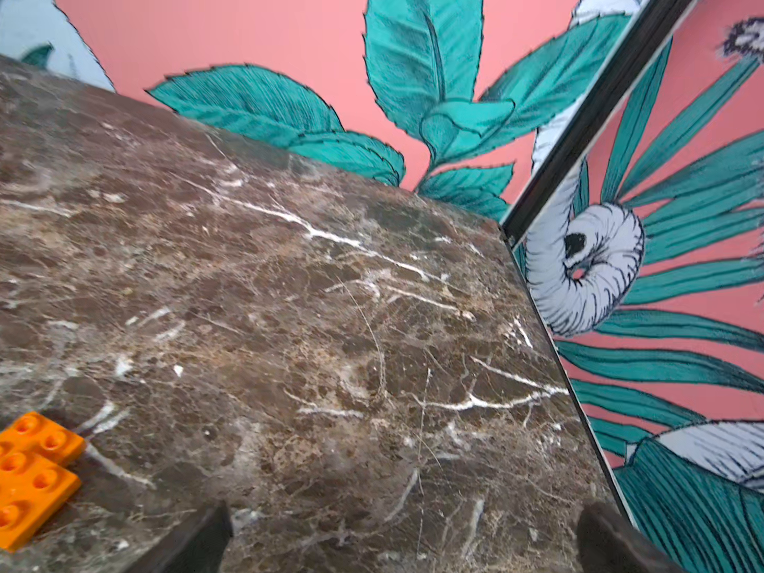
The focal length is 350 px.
What is the fingertip distance to the glossy orange plastic brick at pixel column 10, row 486?
(A) 0.10 m (B) 0.03 m (C) 0.05 m (D) 0.19 m
D
